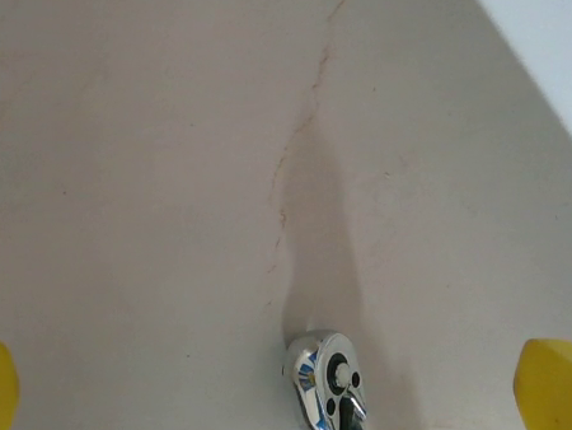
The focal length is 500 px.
Q: Give me the range from the camera to the metal ratchet @ (329, 387). I need it in cm. Number only.
A: 16.7
Q: Can you tell how far the spot at pixel (530, 52) is from the camera, in cm? Number only.
A: 20.7
Q: I want to know how far the spot at pixel (117, 113) is from the metal ratchet @ (329, 387). I need it in cm. Number only.
A: 11.8
Q: What's the camera depth reading for the spot at pixel (188, 286), in cm? Number only.
A: 17.7
Q: How far do you reckon the spot at pixel (463, 14) is from the spot at pixel (547, 363), in cm? Number only.
A: 15.7
Q: Depth of the spot at pixel (357, 424) minus depth of the spot at pixel (547, 363), in cm? Number only.
A: 8.5
Q: What's the length of the vector from the spot at pixel (530, 52) to the spot at pixel (188, 286), in cm? Number only.
A: 16.7
